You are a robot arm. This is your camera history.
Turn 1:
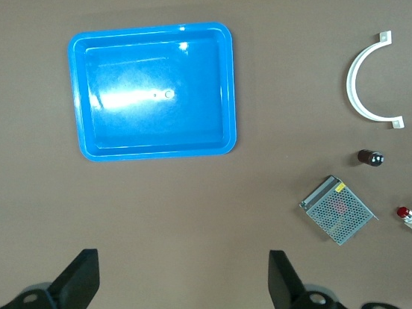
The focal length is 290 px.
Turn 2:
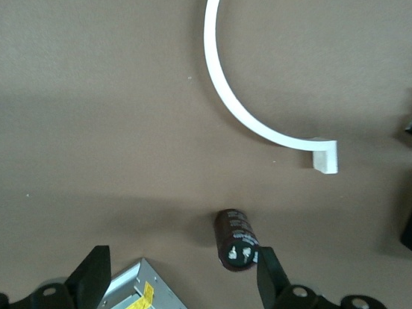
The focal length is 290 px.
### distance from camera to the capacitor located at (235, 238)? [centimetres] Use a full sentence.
The camera is separated from the capacitor located at (235, 238) by 19.7 cm.

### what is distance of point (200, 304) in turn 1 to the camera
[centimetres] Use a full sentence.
Point (200, 304) in turn 1 has a depth from the camera of 69.2 cm.

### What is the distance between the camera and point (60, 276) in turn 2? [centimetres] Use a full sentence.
The scene depth at point (60, 276) in turn 2 is 24.8 cm.

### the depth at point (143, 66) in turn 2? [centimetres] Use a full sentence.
Point (143, 66) in turn 2 sits 21.6 cm from the camera.

